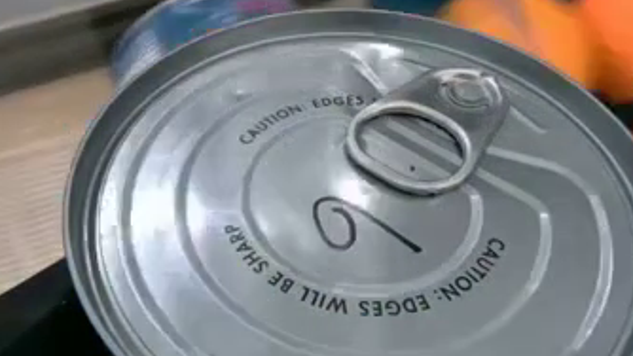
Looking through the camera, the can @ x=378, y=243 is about 80 millimetres away.
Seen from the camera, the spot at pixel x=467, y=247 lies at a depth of 80 millimetres.
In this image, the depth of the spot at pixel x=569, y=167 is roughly 89 millimetres.
